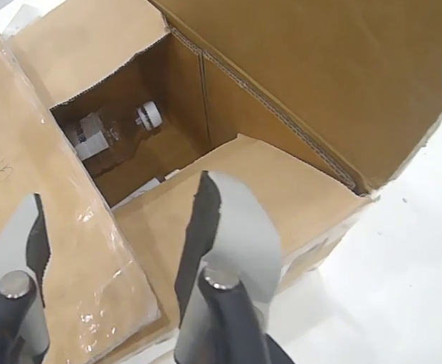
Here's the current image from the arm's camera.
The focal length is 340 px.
1. Depth of the brown bottle at (x=111, y=134) minus depth of point (x=237, y=113), in inches?
4.0 inches
2. From where this photo was taken, how far away is point (x=430, y=331), in inches?
12.4 inches
3. Point (x=149, y=251): more than 6 inches from the lens or not?
yes
